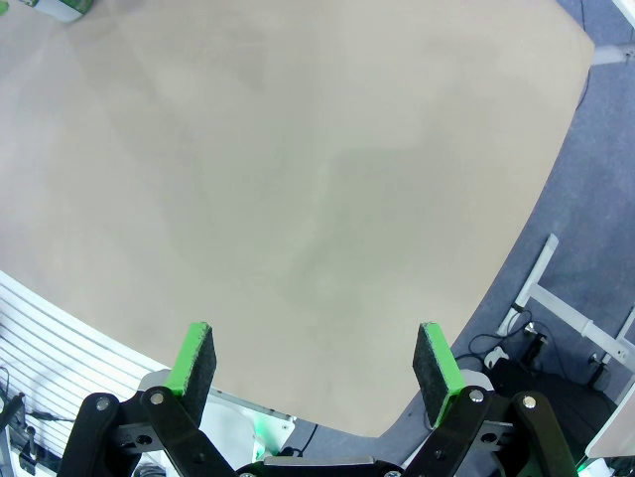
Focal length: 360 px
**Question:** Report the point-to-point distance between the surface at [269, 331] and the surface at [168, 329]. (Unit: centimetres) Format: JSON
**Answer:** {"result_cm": 11.1}

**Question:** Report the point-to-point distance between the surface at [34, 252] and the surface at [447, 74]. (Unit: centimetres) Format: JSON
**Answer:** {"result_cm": 48.6}

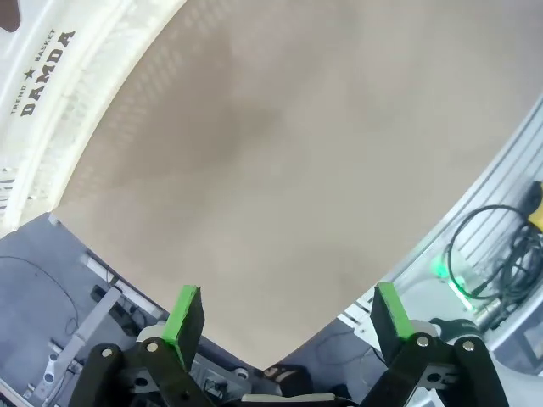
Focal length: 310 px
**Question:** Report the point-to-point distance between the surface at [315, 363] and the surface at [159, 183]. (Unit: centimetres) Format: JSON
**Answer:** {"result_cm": 156.0}

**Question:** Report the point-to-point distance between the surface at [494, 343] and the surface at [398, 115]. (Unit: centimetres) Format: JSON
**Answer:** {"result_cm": 51.1}

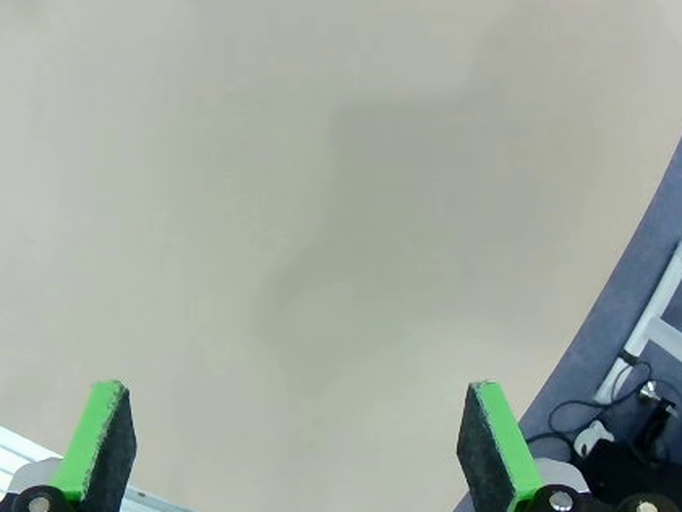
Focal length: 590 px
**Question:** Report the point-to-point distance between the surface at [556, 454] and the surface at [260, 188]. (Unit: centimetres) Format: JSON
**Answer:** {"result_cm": 149.3}

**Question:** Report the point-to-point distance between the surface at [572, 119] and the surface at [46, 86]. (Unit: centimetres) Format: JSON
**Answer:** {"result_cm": 32.3}

